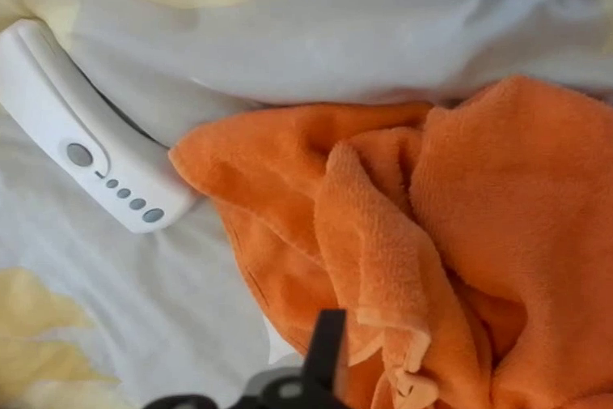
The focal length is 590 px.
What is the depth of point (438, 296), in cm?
25.7
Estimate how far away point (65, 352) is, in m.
0.483
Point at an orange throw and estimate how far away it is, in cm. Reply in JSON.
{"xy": [513, 223], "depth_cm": 27.4}
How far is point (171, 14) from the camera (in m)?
0.298
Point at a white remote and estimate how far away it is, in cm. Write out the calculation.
Position in the image: (114, 160)
Edge pixels: (54, 160), (109, 106)
Apparent size = sqrt((109 - 54)**2 + (160 - 106)**2) = 77 px
True size ~ 4.6 cm
Depth = focal length * true size / apparent size = 590 * 4.6 / 77 = 35.2 cm
